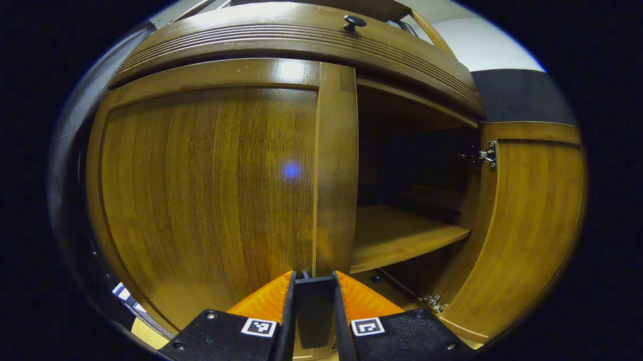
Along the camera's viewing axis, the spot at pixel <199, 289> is 4.2in out.
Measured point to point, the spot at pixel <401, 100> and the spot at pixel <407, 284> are 19.6in apart.
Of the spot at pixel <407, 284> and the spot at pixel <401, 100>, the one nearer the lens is the spot at pixel <401, 100>.
